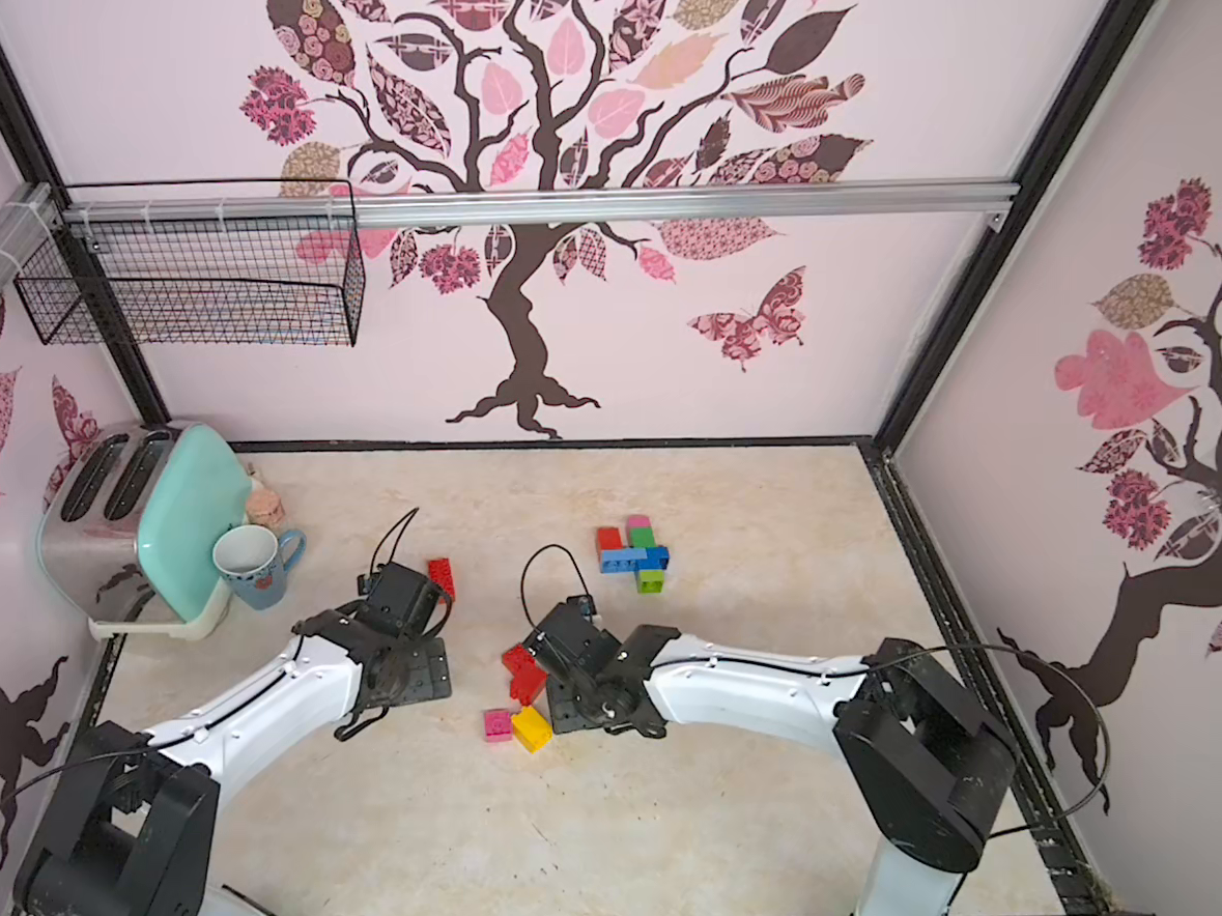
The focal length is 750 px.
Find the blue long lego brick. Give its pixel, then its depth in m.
(634, 559), 1.058 m
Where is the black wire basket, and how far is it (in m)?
(282, 262), 0.958 m
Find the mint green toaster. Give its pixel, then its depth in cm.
(129, 525), 91.3 cm
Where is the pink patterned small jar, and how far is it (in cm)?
(263, 508), 101.0 cm
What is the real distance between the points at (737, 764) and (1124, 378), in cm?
59.8
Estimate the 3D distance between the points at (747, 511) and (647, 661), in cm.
58.0
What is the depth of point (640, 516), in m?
1.14
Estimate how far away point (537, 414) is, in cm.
124.2
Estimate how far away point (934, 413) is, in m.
1.17
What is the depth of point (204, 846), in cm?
45.8
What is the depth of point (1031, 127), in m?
0.90
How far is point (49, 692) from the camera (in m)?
0.95
